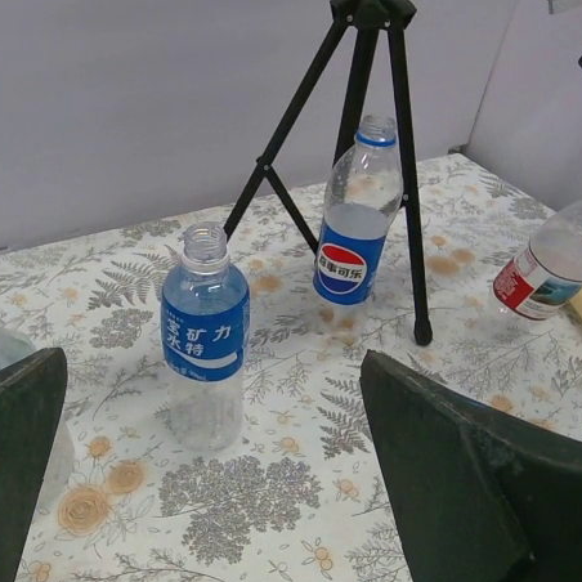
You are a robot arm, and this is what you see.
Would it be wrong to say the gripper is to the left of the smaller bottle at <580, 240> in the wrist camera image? No.
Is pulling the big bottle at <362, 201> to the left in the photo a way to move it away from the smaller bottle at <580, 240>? Yes.
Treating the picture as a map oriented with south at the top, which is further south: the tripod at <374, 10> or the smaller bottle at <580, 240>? The tripod.
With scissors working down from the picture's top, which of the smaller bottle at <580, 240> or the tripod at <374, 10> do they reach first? The tripod.
